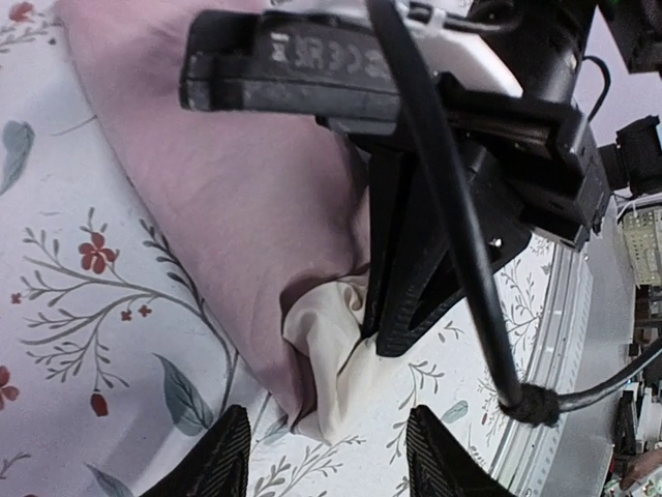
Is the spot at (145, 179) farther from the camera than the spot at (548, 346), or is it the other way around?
spot at (548, 346)

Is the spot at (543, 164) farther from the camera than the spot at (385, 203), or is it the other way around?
spot at (385, 203)

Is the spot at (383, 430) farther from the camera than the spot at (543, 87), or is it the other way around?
spot at (383, 430)

